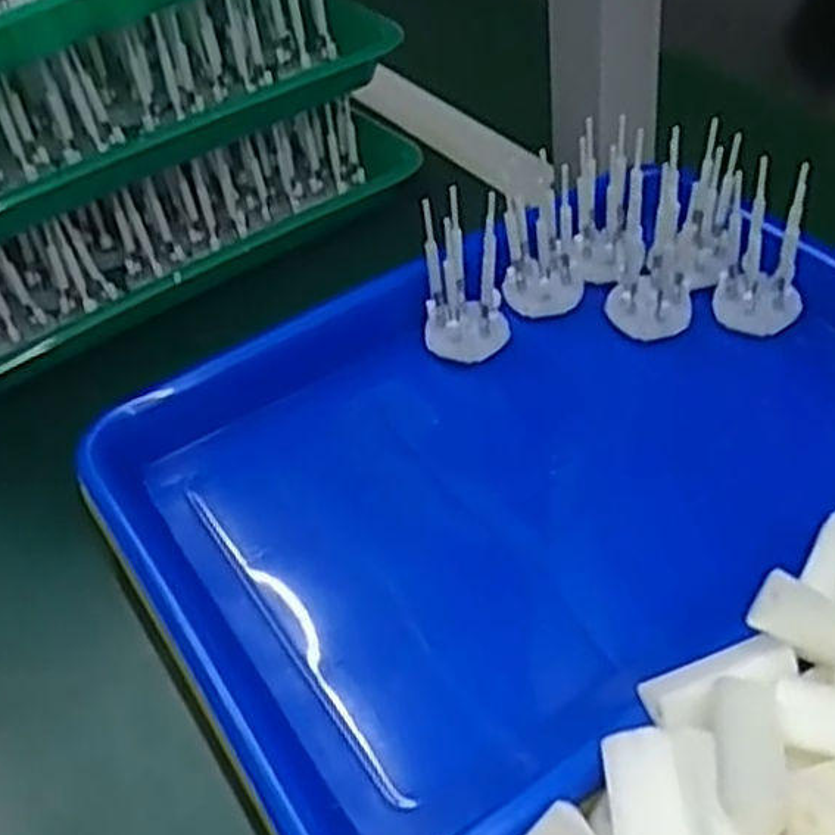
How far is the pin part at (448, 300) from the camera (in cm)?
46.5
